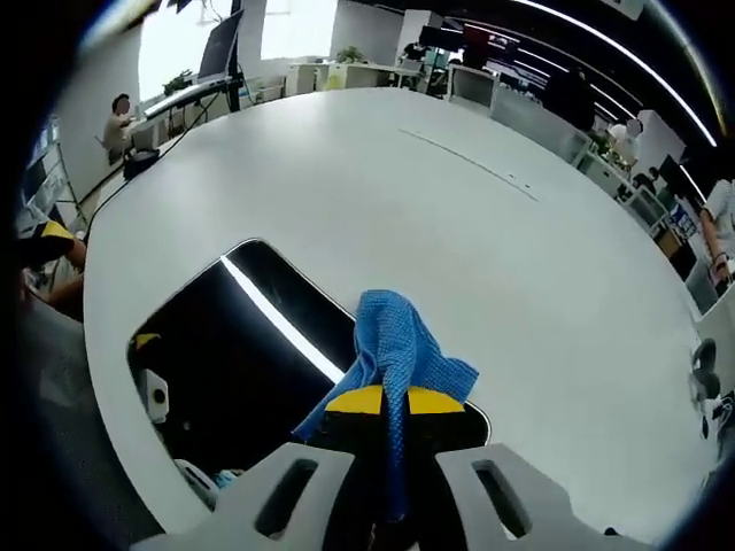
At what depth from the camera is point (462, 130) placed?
492 mm

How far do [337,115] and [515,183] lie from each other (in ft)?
1.276

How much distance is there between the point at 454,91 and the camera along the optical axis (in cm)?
145.5

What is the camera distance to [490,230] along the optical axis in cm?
24.0

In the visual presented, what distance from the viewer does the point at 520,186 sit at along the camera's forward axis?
33.9 centimetres

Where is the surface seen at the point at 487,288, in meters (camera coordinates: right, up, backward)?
(0.088, -0.008, -0.188)

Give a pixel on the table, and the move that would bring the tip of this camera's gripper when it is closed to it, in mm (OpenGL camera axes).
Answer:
(484,230), offset (98, 107, -111)

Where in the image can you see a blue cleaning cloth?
(396, 339)

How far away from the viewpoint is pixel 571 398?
5.18 inches

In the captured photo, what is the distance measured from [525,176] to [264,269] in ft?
1.531

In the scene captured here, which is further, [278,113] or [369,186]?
[278,113]

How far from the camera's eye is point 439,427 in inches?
2.71

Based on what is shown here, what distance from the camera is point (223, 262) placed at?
6.43 inches

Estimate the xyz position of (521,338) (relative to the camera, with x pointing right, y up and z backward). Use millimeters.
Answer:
(110, -46, -163)

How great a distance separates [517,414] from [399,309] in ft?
0.363

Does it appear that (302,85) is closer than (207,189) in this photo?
No

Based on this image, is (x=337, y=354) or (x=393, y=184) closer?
(x=337, y=354)

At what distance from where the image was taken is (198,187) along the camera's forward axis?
22.9 centimetres

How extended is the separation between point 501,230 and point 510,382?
171 mm

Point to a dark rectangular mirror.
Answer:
(236, 356)
